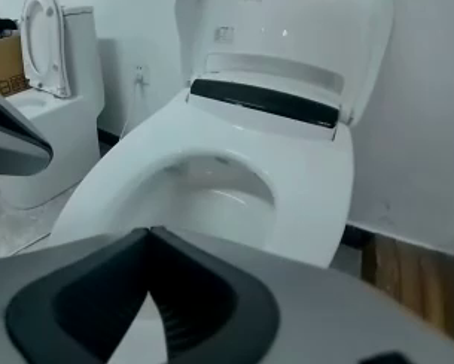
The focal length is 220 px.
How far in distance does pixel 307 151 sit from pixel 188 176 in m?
0.257

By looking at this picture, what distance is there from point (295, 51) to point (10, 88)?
1175mm

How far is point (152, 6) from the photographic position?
0.564m

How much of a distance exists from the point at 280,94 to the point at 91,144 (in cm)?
79.2

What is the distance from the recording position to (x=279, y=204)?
0.335 metres

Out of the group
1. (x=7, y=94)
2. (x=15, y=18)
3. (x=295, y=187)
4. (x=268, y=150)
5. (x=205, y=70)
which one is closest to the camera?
(x=295, y=187)

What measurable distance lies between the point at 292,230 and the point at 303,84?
0.998 feet

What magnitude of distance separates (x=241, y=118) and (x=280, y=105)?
0.075 m

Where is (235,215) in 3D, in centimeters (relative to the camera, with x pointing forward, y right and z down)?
(54.2, 2.1, 7.6)

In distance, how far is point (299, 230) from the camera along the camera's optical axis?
11.86 inches

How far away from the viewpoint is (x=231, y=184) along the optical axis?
21.22 inches

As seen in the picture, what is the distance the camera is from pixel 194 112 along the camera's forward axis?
1.457 feet

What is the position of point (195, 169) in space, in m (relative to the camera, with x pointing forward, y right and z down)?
(0.507, -0.068, -0.027)

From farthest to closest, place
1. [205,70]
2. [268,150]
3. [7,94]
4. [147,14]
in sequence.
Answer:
1. [7,94]
2. [147,14]
3. [205,70]
4. [268,150]

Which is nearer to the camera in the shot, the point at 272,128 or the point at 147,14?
the point at 272,128

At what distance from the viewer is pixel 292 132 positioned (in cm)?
40.4

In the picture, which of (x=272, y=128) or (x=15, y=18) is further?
(x=15, y=18)

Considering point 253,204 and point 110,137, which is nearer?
point 253,204

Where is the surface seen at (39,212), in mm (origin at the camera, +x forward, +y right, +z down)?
(716, -724, 171)

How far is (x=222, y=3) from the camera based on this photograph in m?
0.417

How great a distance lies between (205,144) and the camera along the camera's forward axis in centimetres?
40.9

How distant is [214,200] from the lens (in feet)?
1.810

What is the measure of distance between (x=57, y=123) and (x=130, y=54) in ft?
1.291
